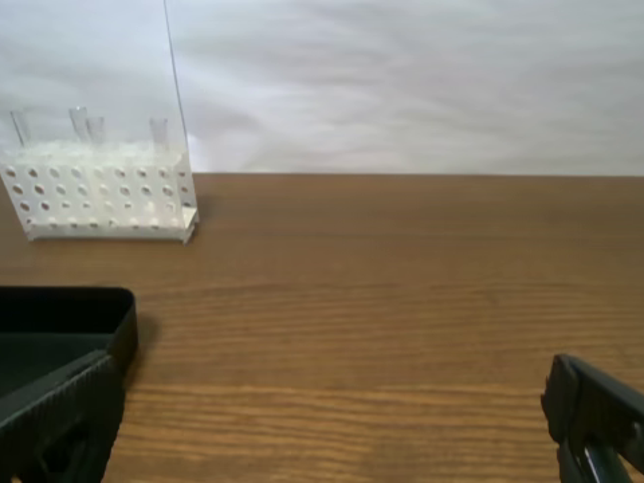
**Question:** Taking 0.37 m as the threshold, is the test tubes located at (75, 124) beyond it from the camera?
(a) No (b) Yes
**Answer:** b

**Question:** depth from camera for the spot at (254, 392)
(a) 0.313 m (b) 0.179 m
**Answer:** a

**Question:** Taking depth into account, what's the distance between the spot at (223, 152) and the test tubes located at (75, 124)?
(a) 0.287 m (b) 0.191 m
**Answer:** b

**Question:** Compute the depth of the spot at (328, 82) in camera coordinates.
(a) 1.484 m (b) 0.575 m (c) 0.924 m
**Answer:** b

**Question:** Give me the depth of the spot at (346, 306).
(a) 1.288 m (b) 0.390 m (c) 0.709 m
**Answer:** b

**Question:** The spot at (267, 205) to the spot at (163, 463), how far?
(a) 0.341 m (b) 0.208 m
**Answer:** a

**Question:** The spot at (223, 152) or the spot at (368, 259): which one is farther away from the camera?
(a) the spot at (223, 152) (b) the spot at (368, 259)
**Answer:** a

